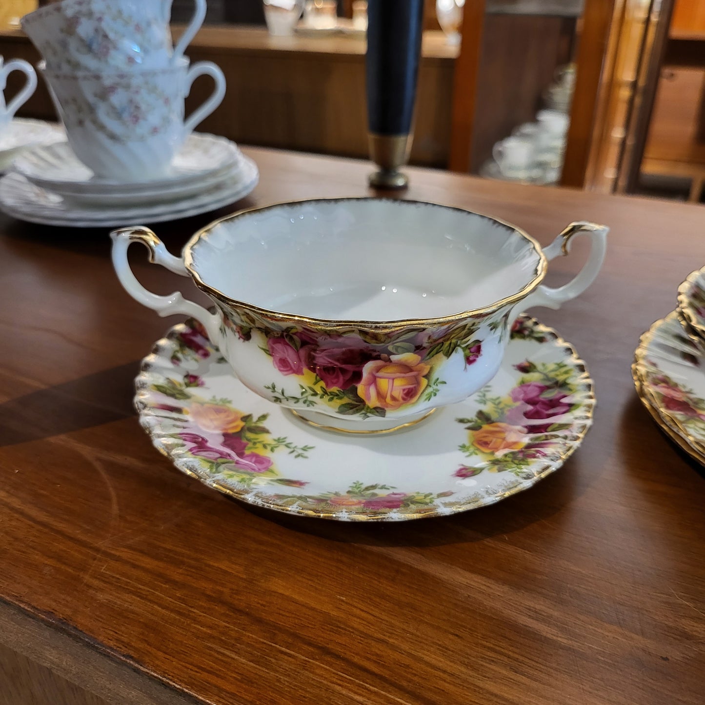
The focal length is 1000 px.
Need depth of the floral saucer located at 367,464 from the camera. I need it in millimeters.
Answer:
Looking through the camera, the floral saucer located at 367,464 is about 329 mm away.
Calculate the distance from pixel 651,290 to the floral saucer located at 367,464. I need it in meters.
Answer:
Between pixel 651,290 and the floral saucer located at 367,464, the distance is 0.190 m.
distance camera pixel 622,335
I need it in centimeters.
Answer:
Pixel 622,335 sits 40.9 cm from the camera.
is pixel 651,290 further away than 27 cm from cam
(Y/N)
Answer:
Y
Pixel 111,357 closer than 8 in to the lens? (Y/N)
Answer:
N
